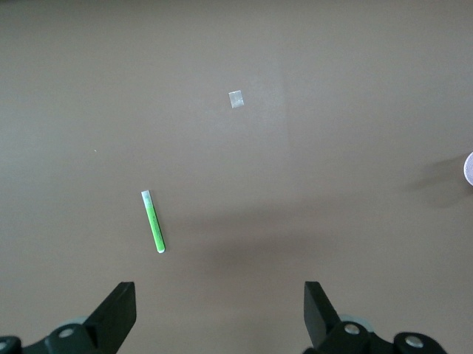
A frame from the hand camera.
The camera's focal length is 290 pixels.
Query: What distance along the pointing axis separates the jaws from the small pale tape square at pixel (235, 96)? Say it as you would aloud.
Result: four hundred eight millimetres
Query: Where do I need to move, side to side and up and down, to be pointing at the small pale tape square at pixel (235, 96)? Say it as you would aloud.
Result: right three millimetres, up one hundred ninety millimetres
